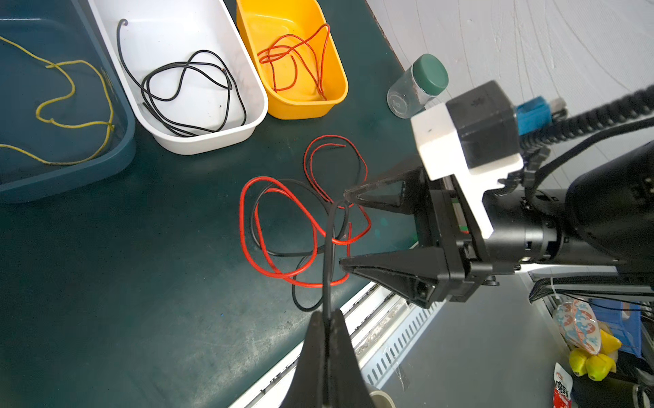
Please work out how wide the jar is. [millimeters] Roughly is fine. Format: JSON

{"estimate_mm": 79}

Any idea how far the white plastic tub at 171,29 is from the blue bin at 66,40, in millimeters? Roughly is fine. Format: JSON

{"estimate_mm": 131}

